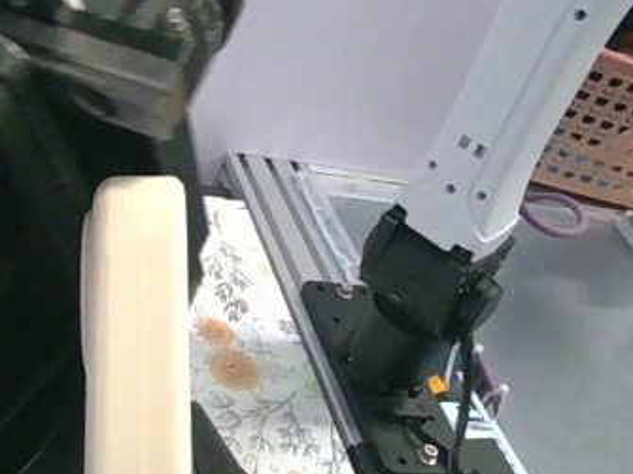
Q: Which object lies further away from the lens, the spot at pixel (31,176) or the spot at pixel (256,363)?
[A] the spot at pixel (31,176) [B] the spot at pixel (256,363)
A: [B] the spot at pixel (256,363)
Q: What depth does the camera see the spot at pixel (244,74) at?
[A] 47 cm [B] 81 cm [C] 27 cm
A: [B] 81 cm
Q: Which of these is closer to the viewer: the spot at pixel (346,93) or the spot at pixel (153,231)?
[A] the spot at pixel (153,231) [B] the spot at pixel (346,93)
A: [A] the spot at pixel (153,231)
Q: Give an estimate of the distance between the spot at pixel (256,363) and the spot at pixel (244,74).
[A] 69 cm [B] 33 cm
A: [B] 33 cm
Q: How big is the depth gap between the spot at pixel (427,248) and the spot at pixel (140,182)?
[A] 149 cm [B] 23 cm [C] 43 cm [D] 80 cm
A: [C] 43 cm
